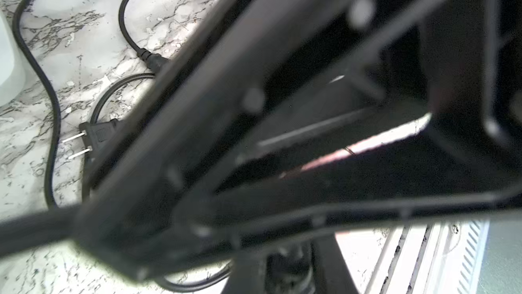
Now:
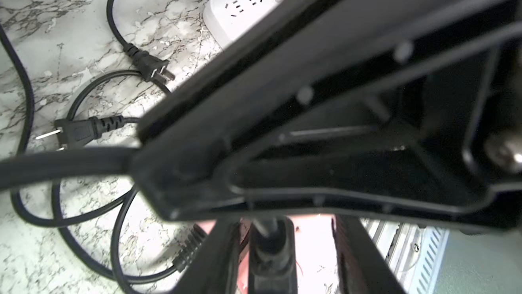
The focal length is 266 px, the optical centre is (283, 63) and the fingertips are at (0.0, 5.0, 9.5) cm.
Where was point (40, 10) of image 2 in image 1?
[59, 27]
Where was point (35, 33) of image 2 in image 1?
[56, 48]
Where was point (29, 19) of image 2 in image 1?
[50, 36]
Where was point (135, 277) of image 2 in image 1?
[178, 285]
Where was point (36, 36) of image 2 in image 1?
[57, 51]
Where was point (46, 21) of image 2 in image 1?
[66, 36]
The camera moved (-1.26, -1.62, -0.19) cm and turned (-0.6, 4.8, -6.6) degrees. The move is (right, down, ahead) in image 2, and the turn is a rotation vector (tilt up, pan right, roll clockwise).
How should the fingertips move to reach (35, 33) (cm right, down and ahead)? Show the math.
Same point in image 1: (56, 48)
Lens distortion: small
With the camera's turn undone = (56, 48) rotated by (0.6, -4.8, 6.6) degrees = (18, 14)
Shift in y = 14 - 33 = -19 px
Pixels from centre = 14 - 63 = -49 px
Depth = (focal length × move down - pixels from centre × move ahead) / shift = (266 × (-1.62) - (-49) × (-0.19)) / (-19) = (-430.92 - 9.31) / (-19) = -440.23 / (-19) = 23.2 cm
Right of the camera ≈ -21.8 cm
Down from the camera ≈ -2.5 cm
From the fingertips = (right, down, depth) - fingertips = (-21.8, -2.5, 23.2) - (0.0, 5.0, 9.5) = (-21.8, -7.5, 13.7) cm
Is that point where the fingertips would close? no
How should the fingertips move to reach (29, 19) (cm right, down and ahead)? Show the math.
Same point in image 1: (50, 36)
Lens distortion: small, but non-square pixels can throw off triangulation
Depth ≈ 22.4 cm
Right of the camera ≈ -21.6 cm
Down from the camera ≈ -3.5 cm
From the fingertips = (right, down, depth) - fingertips = (-21.6, -3.5, 22.4) - (0.0, 5.0, 9.5) = (-21.6, -8.5, 12.9) cm
Is that point where the fingertips would close? no
